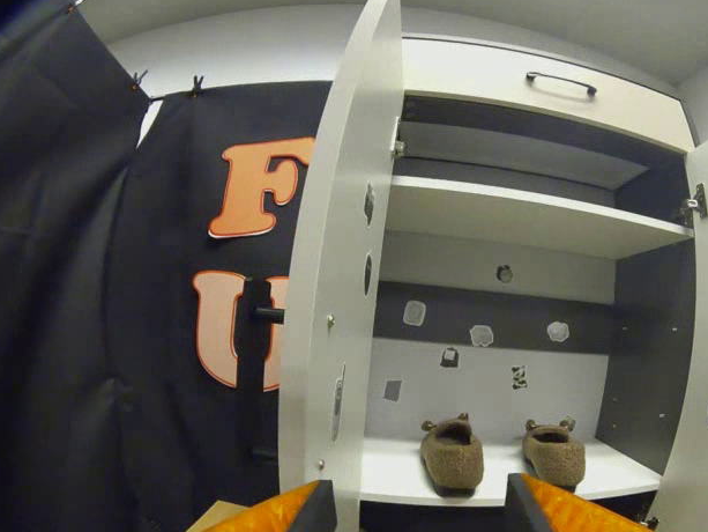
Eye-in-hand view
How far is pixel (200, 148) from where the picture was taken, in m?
1.03
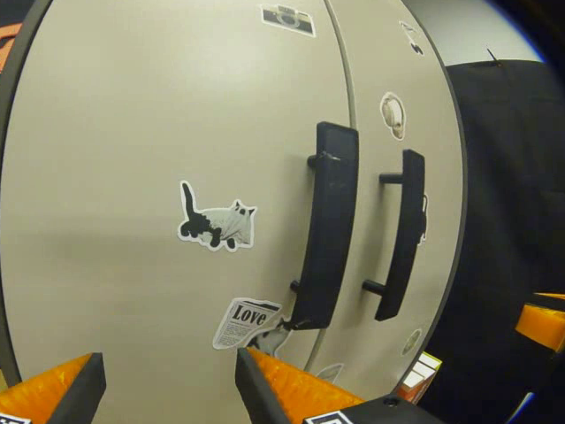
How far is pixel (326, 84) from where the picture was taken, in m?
0.24
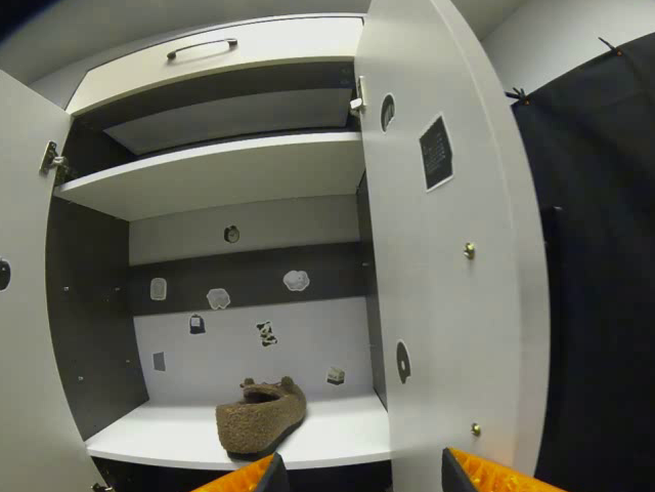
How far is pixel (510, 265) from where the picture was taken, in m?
0.12
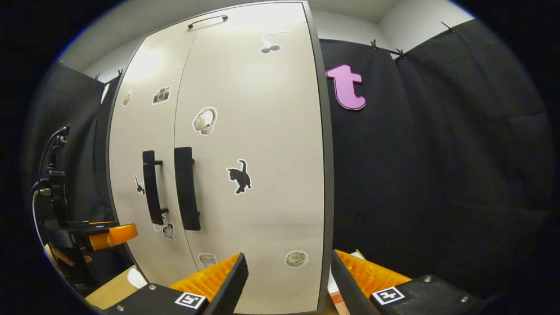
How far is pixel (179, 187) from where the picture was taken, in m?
0.24
